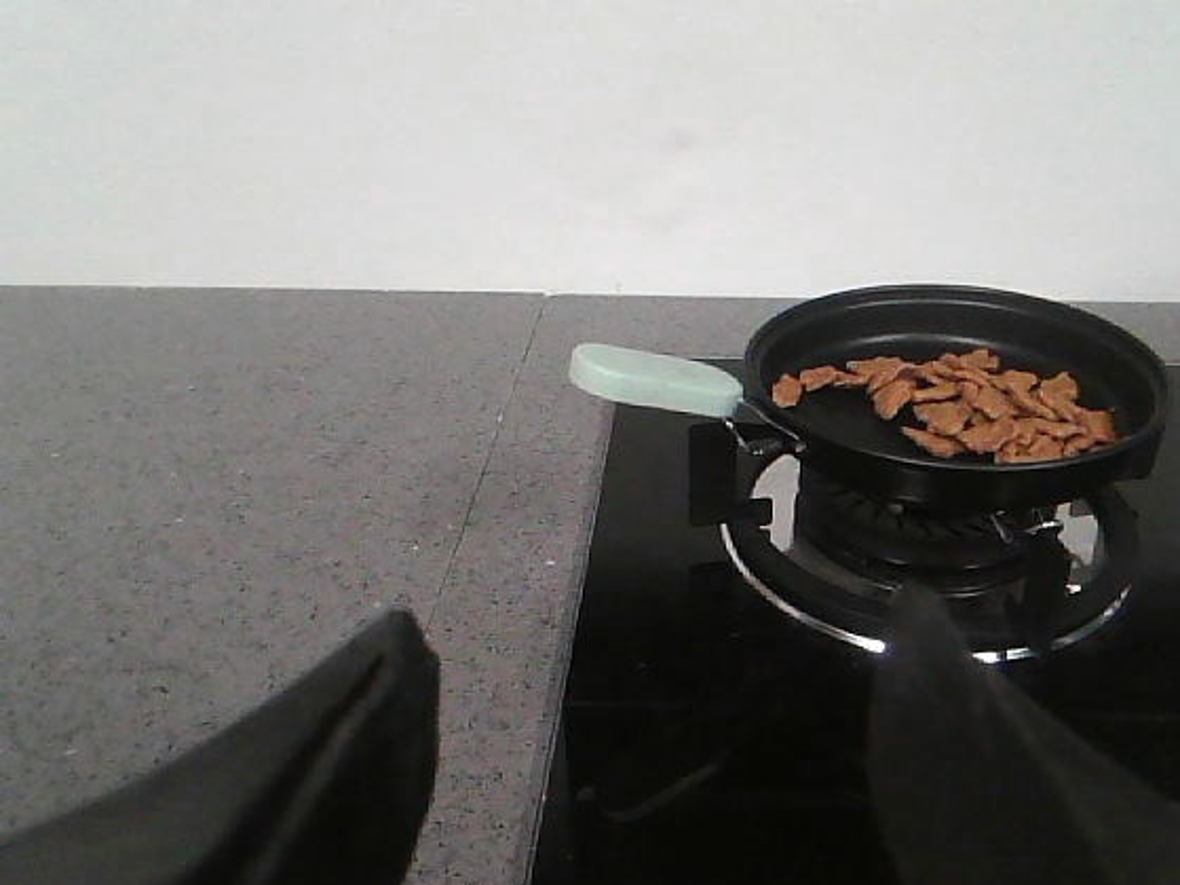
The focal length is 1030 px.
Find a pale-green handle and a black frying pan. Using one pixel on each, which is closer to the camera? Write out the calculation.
Pale-green handle: at (606, 370), depth ~ 34.8 cm
Black frying pan: at (912, 322), depth ~ 48.4 cm
Depths: 34.8 < 48.4
Closer: pale-green handle
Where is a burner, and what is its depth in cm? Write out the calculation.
Pixel: (836, 550)
Opposite edges: (725, 543), (1128, 584)
Apparent span = sqrt((1128 - 725)**2 + (584 - 543)**2) = 405 px
Physical span ~ 16.3 cm
Distance = focal length * physical span / apparent span = 1030 * 16.3 / 405 = 41.5 cm
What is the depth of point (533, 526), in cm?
47.6
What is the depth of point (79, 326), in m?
0.655
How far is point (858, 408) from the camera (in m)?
0.429
